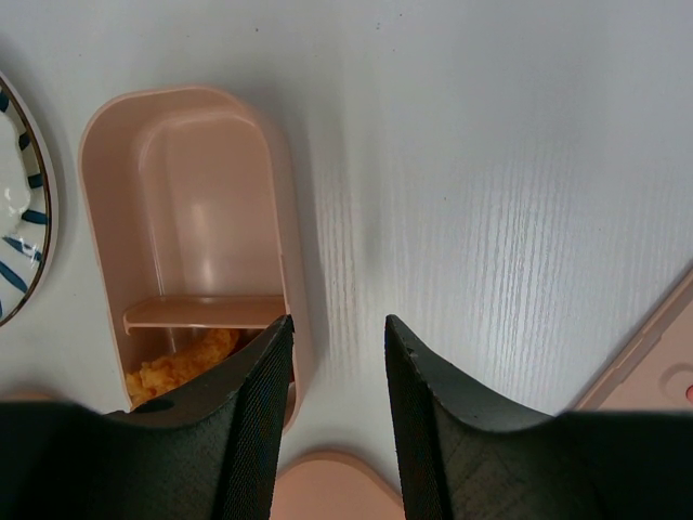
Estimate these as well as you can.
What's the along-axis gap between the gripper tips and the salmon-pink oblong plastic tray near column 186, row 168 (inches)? Approximately 4.6 inches.
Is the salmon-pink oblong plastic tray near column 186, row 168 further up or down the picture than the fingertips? The salmon-pink oblong plastic tray near column 186, row 168 is further up in the picture.
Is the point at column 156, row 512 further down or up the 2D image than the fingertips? The point at column 156, row 512 is further down in the 2D image.
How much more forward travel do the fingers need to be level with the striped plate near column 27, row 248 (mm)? Approximately 97 millimetres.
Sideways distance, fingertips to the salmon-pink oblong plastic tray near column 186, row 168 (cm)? Best guess: 8.7 centimetres left.
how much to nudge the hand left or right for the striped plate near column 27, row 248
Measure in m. Probably 0.196 metres left.
